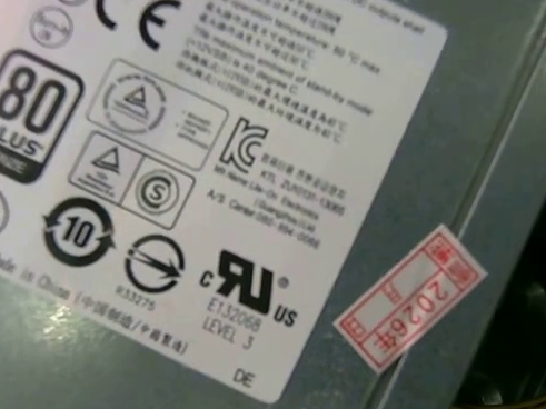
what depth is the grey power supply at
4.5 centimeters
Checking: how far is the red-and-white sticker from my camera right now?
4.4 centimeters
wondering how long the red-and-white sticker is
1.5 centimeters
